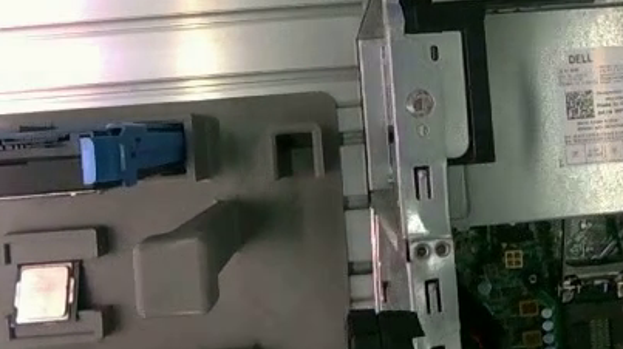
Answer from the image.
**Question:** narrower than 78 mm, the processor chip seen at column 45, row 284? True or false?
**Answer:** True

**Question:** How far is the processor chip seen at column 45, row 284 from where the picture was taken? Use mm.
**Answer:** 355 mm

